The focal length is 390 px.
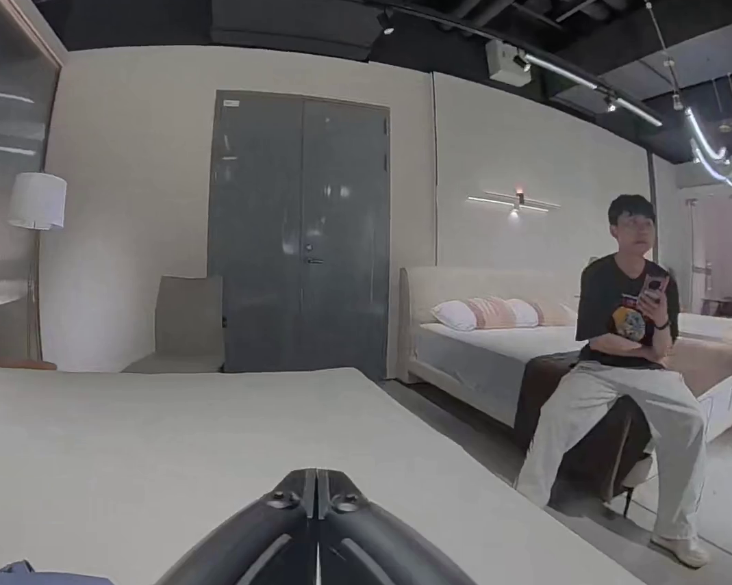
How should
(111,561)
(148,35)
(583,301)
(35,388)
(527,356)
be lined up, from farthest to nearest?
(148,35)
(527,356)
(583,301)
(35,388)
(111,561)

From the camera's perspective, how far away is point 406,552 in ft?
0.226

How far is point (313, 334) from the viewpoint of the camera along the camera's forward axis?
3025 mm

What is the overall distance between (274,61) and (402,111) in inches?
46.22

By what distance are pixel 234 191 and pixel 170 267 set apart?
2.458 ft

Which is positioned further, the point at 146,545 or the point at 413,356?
the point at 413,356

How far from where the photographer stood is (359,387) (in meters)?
1.224

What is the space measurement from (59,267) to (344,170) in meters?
2.372

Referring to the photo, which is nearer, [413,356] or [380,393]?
[380,393]

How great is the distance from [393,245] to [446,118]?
4.298ft

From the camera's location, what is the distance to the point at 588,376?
1335mm

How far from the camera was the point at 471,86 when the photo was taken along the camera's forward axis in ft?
11.112

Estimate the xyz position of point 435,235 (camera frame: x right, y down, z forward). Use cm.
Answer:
(60.3, -49.2, 332.9)

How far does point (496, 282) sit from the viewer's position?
329.1cm

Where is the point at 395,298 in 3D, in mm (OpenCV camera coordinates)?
(246, 50, 3230)

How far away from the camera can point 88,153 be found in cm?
234.4

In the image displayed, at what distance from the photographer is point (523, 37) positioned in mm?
3467

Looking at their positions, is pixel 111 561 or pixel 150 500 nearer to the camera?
pixel 111 561

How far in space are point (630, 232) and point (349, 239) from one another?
214.7 centimetres

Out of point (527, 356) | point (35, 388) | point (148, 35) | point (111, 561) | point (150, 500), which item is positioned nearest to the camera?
point (111, 561)

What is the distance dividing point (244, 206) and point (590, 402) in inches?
100.49

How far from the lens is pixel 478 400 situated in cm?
214.1

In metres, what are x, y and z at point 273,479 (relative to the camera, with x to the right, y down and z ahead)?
(-0.155, 0.323, 0.608)
